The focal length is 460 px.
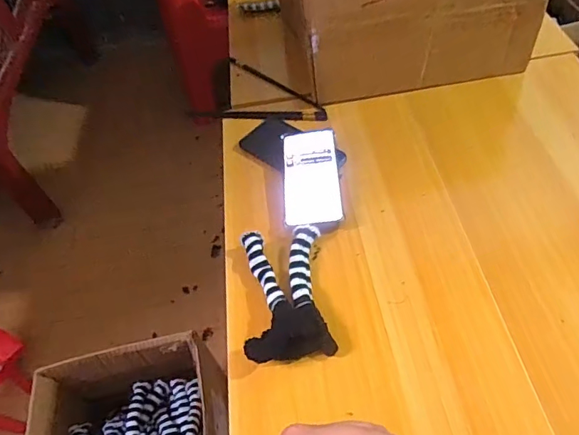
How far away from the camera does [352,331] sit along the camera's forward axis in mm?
495

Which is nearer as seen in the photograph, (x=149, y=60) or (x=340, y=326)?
(x=340, y=326)

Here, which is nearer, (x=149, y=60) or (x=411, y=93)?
(x=411, y=93)

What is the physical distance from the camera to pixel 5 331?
3.531 feet

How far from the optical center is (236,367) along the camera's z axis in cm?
48.7

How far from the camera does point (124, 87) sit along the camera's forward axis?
1857mm

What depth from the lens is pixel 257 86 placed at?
0.768 meters

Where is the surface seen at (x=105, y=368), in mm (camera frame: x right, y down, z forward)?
(-310, 254, 797)

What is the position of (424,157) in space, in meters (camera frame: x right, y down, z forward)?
(0.191, -0.084, 0.638)

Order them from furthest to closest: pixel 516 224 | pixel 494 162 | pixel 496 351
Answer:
pixel 494 162, pixel 516 224, pixel 496 351

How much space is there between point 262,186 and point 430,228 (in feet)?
0.769

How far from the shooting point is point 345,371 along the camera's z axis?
1.547 feet

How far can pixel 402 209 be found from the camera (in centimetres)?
58.8

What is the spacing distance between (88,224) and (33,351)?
1.066 feet

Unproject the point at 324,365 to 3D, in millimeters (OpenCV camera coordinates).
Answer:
(37, 154, 477)

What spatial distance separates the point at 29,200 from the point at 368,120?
0.890 metres

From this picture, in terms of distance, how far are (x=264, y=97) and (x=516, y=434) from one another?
22.69 inches

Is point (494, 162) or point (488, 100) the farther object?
point (488, 100)

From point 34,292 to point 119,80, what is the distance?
1008 millimetres

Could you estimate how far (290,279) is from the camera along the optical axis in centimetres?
53.4

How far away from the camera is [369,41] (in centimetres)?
65.3

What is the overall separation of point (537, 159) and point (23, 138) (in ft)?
4.405

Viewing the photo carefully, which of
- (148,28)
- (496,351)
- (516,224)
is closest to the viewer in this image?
(496,351)
